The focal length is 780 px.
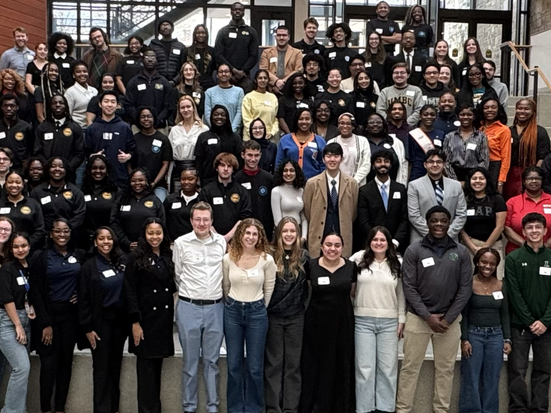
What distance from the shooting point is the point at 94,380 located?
19.4 feet

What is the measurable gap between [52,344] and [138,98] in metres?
3.78

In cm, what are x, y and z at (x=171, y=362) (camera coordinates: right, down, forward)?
(-84, 126, 617)

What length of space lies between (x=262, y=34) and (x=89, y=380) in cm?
1272

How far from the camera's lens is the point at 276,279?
6.05 m

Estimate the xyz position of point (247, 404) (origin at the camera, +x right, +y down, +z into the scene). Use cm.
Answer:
(-22, 156, 608)

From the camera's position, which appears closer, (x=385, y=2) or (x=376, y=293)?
(x=376, y=293)

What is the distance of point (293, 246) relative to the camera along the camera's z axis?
6.14 metres

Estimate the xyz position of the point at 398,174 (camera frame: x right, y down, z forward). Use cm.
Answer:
(117, -30, 769)

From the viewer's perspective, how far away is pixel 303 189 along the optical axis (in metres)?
7.14

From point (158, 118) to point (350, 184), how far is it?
2.73 meters

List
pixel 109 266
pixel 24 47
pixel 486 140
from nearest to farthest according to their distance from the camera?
pixel 109 266 < pixel 486 140 < pixel 24 47

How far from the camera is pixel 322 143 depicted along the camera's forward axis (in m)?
7.64

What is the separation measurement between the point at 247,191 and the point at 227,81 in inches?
83.1

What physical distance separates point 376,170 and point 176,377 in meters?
2.62

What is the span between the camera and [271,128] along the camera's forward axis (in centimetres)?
859

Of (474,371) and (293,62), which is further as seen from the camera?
(293,62)

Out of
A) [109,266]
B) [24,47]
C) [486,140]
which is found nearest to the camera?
[109,266]

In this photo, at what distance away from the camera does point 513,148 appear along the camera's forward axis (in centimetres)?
840

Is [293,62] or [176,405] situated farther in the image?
[293,62]

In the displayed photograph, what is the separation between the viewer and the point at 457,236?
7055 millimetres

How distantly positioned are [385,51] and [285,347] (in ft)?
17.9

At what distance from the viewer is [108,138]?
7.92 meters
